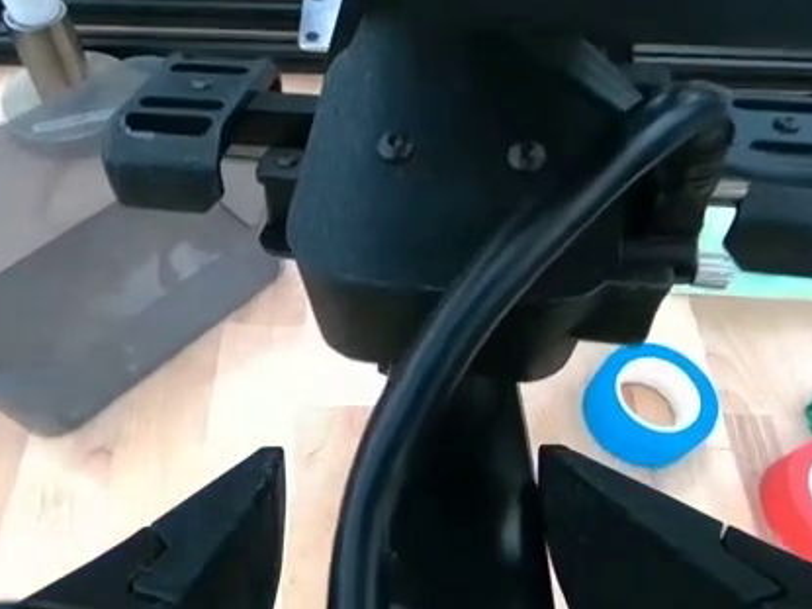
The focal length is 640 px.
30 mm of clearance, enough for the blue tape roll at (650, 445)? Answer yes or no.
No.
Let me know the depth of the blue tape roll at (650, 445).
About 316 mm.
